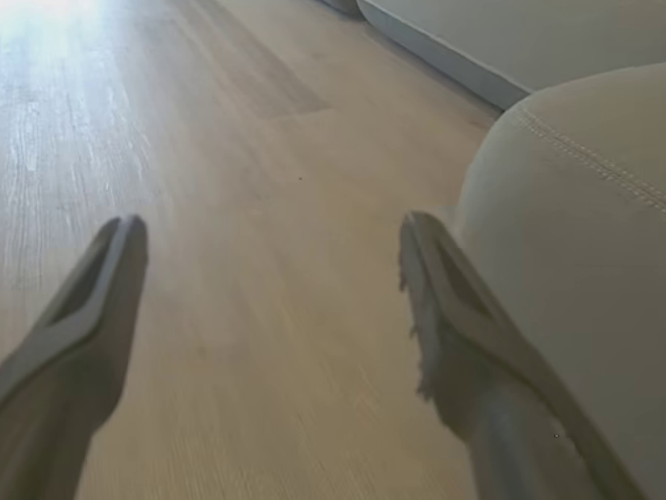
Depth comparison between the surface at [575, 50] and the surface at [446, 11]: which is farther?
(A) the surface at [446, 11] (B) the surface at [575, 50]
A
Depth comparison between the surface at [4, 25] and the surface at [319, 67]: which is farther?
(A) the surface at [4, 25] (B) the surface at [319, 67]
A
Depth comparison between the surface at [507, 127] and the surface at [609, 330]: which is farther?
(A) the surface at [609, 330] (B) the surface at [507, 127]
B
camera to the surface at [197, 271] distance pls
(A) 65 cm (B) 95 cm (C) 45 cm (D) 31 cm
B
